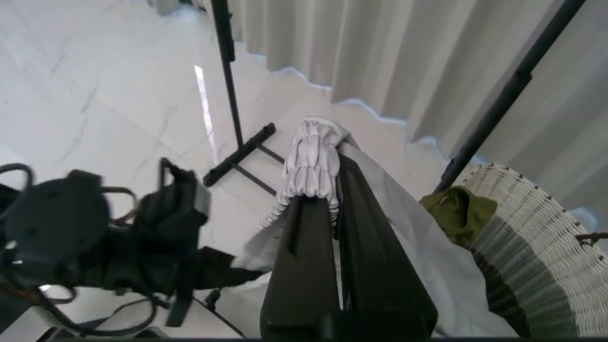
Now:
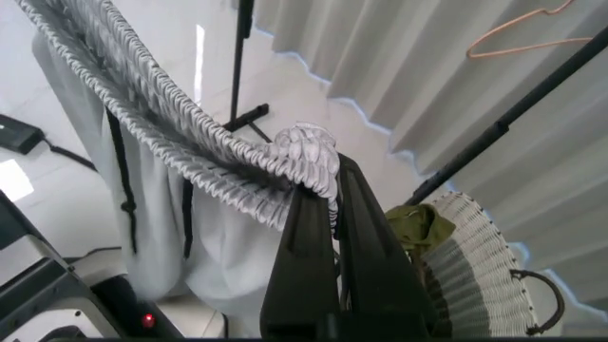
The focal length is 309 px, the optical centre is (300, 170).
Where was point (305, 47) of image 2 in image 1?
[299, 60]
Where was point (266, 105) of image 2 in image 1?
[272, 125]
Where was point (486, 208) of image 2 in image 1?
[528, 175]
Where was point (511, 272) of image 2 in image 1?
[578, 238]
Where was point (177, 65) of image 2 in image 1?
[179, 106]
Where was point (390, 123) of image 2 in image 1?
[403, 112]
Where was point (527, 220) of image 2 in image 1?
[581, 179]
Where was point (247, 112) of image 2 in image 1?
[254, 136]
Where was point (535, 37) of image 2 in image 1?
out of view
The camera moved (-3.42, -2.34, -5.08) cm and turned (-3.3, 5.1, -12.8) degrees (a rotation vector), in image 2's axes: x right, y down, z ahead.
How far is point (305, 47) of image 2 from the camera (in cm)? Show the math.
In image 1: (299, 60)
Lens distortion: small
Without the rotation = (299, 60) rotated by (3.3, -5.1, 12.8) degrees = (298, 39)
Disparity in y = 39 - 47 = -8 px, too small to triangulate
Depth ≈ 161.4 cm
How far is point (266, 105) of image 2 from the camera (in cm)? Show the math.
In image 1: (272, 125)
Lens distortion: small
Without the rotation = (272, 125) rotated by (3.3, -5.1, 12.8) degrees = (257, 98)
Disparity in x = 257 - 266 = -9 px, too small to triangulate
Depth ≈ 139.4 cm
